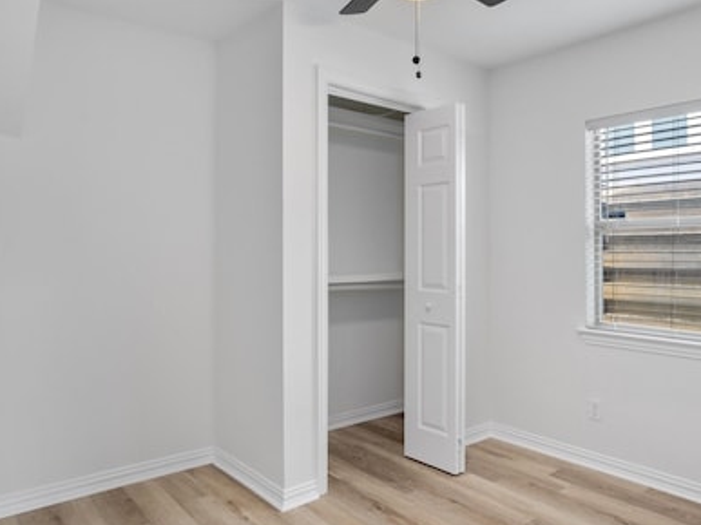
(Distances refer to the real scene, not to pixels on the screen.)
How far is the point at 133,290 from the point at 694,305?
3128 millimetres

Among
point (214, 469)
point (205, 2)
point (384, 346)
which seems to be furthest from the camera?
point (384, 346)

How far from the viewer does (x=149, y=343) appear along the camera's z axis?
132 inches

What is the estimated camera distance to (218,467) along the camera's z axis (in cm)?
350

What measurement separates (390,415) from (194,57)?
300cm

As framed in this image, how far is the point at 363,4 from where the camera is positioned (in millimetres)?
2288

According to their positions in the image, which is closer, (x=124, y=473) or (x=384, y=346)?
(x=124, y=473)

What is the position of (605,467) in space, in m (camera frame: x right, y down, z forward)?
(1.51, 1.21, 3.39)

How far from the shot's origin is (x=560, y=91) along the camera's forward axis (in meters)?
3.59

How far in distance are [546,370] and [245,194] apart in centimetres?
222

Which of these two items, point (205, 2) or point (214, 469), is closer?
point (205, 2)

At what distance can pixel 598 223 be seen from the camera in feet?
11.4

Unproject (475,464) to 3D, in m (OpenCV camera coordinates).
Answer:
(0.77, 1.23, 3.53)

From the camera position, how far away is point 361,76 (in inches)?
129

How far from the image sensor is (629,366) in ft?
10.8

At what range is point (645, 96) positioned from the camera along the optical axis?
3.16m

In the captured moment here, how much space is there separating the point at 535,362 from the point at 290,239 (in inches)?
75.2

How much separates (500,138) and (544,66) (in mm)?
555

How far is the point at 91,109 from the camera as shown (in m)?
3.13

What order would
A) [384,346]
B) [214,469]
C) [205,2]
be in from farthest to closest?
[384,346]
[214,469]
[205,2]

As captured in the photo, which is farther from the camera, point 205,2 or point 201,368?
point 201,368

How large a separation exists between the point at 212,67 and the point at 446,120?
4.87 ft

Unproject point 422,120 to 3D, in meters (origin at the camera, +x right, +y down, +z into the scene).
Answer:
(0.45, -0.88, 3.49)
